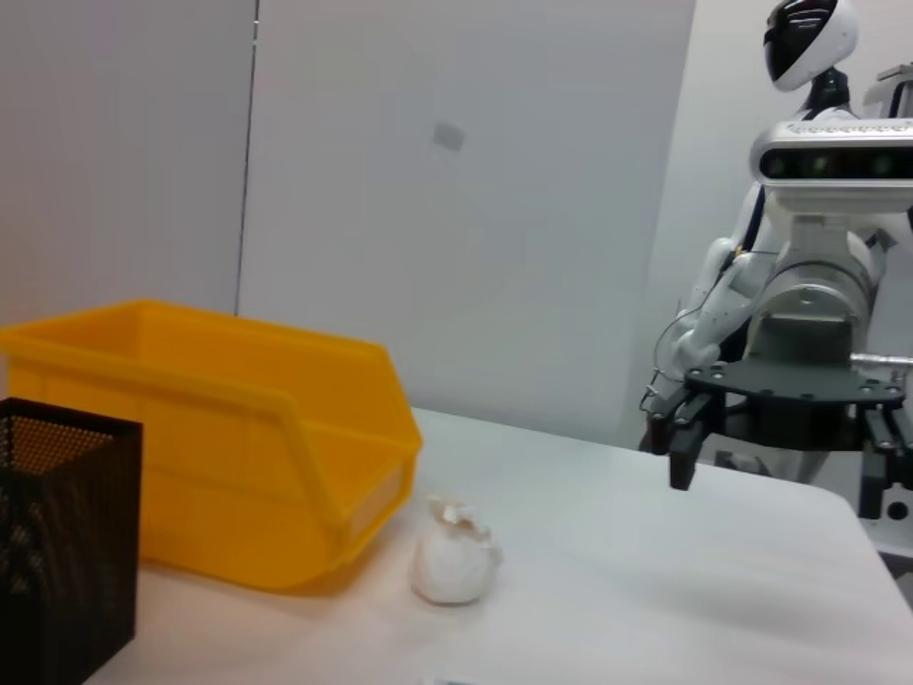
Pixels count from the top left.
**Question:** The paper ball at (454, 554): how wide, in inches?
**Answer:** Approx. 2.0in.

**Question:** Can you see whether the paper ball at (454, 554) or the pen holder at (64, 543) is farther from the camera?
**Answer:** The paper ball.

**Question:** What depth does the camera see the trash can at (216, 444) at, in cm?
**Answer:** Approx. 45.2cm.

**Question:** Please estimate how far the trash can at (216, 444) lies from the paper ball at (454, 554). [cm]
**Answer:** Approx. 14.8cm.

